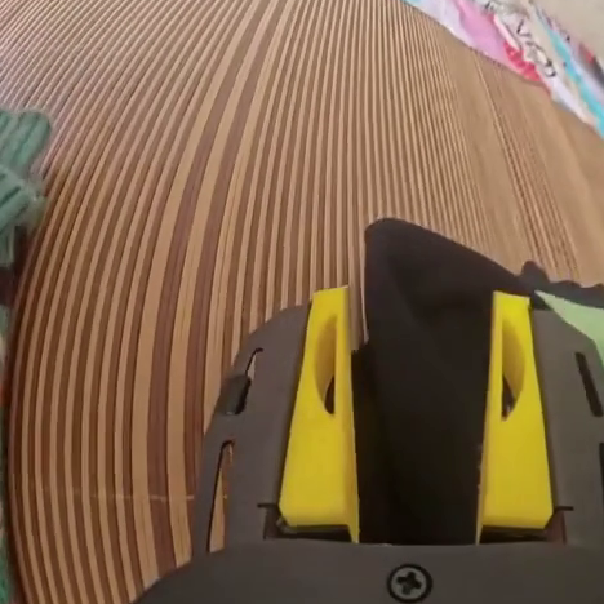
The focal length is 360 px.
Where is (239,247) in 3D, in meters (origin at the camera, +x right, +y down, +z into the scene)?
(-0.036, -0.030, 0.207)

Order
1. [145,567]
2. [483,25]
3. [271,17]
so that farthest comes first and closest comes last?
[483,25] → [271,17] → [145,567]

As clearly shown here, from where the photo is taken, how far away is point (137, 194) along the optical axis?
7.80 inches

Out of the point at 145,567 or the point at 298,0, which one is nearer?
the point at 145,567

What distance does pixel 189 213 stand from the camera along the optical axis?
20.3 cm

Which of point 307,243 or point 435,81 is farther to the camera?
point 435,81

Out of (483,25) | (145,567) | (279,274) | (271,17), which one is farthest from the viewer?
(483,25)

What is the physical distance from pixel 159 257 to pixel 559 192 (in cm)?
45.9

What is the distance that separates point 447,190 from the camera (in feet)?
0.973

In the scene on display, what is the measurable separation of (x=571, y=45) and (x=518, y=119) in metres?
0.955

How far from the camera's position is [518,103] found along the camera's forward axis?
17.22 inches

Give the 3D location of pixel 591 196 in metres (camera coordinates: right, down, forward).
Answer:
(0.421, -0.166, 0.409)

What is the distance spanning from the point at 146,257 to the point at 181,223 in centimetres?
2.7

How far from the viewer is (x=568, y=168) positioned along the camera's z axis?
1.362 feet

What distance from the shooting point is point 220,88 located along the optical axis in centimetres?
24.5

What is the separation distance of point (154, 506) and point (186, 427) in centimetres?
3.9

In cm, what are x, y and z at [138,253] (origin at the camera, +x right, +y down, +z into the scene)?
(-8.7, -2.4, 18.7)

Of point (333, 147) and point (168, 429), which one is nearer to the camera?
point (168, 429)

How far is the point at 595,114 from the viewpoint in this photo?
0.604m

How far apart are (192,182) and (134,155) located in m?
0.041

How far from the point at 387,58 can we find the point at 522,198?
0.719ft

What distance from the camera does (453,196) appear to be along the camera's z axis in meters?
0.297

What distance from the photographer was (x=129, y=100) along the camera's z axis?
0.715 ft
